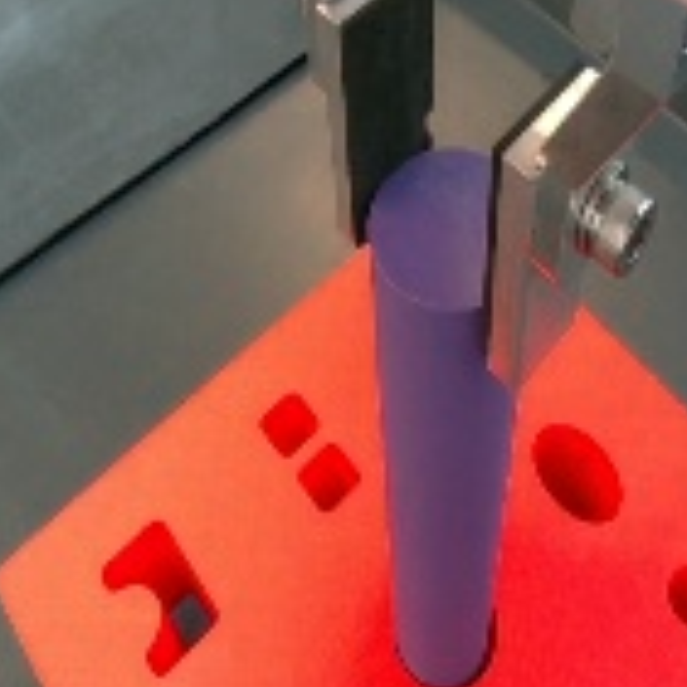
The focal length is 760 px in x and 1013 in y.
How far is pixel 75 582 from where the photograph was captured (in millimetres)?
272

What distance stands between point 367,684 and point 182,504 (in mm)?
87

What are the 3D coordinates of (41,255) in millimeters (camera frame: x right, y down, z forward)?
(-157, -34, 415)

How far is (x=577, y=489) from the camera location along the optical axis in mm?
299

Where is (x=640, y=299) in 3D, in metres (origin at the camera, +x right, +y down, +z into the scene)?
(0.149, -0.017, 0.371)

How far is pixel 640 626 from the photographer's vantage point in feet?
0.802

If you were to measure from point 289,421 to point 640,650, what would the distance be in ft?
0.482

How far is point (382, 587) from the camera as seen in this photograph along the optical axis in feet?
0.855

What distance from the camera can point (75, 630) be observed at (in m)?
0.263

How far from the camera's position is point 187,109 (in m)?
0.445

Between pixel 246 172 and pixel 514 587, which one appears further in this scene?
pixel 246 172

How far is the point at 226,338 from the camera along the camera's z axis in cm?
37.8

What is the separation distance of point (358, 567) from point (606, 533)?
8.9cm

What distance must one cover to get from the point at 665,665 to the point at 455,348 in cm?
15.0

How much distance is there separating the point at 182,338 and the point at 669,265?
0.246 metres

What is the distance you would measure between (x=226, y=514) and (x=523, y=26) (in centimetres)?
31.7

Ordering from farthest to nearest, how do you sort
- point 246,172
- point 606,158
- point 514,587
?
point 246,172 > point 514,587 > point 606,158

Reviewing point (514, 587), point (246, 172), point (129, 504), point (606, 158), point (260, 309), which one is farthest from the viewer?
point (246, 172)

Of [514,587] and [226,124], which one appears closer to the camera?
[514,587]

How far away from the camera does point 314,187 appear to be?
1.387 feet

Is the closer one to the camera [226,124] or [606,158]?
[606,158]

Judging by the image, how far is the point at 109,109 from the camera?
42.9cm

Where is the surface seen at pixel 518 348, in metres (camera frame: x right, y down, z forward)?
(0.030, 0.001, 0.127)
